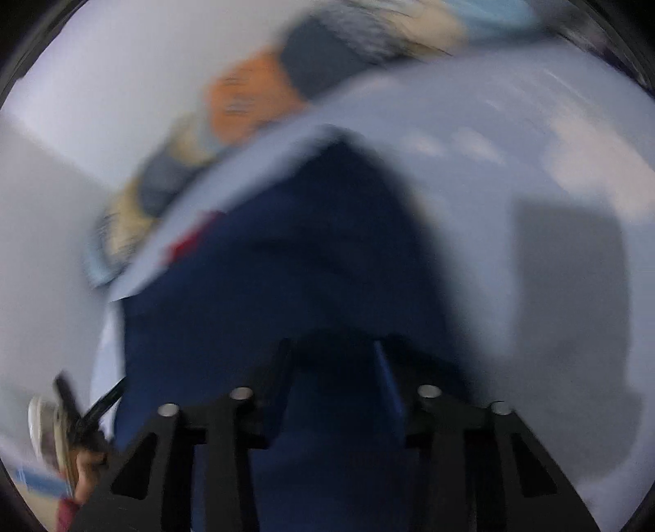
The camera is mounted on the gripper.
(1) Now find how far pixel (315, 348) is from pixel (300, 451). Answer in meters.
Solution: Roughly 0.055 m
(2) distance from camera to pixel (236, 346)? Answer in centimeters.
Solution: Roughly 15.6 cm
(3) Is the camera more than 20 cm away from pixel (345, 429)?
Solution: No
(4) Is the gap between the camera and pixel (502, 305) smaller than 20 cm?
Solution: Yes
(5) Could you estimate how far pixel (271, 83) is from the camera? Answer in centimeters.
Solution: Roughly 29.8 cm
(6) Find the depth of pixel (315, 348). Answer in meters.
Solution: Roughly 0.128 m
